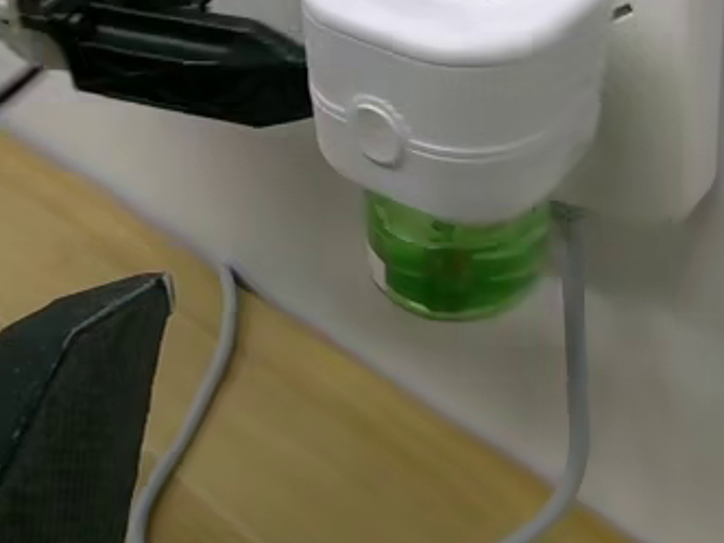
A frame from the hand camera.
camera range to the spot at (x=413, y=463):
39.6 cm
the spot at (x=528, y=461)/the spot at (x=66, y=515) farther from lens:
The spot at (x=528, y=461)
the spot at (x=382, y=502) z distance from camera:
38.0 cm
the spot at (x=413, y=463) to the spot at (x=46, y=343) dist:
33.1 cm
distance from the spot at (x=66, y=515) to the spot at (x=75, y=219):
52.2 cm
